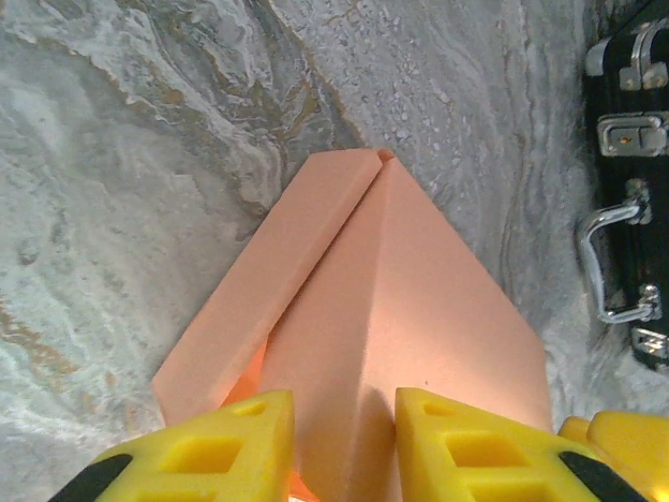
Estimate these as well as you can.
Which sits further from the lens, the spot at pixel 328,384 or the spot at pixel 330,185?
The spot at pixel 330,185
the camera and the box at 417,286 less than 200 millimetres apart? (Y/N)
Y
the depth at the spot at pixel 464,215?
221 millimetres
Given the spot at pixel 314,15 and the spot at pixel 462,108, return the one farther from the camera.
The spot at pixel 462,108
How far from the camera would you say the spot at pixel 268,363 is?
119 millimetres
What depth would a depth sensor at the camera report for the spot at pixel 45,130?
116 millimetres
